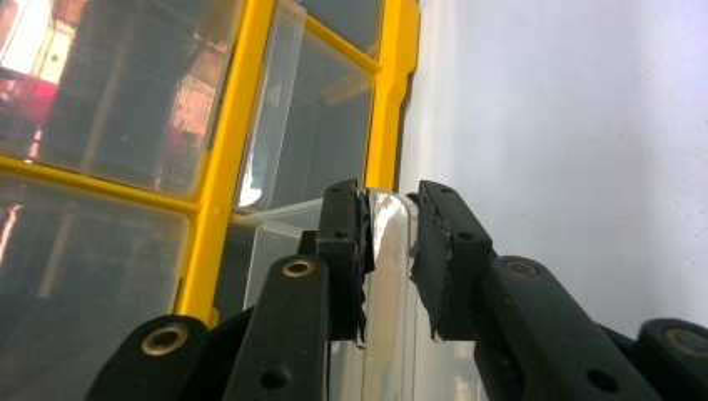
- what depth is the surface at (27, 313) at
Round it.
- Around 12 centimetres.
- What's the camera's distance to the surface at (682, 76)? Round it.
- Approximately 14 centimetres.
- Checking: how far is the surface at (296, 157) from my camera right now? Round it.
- I'd estimate 19 centimetres.
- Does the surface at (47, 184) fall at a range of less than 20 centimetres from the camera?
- yes
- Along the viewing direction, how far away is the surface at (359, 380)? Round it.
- Maybe 9 centimetres.
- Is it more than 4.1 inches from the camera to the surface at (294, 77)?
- yes
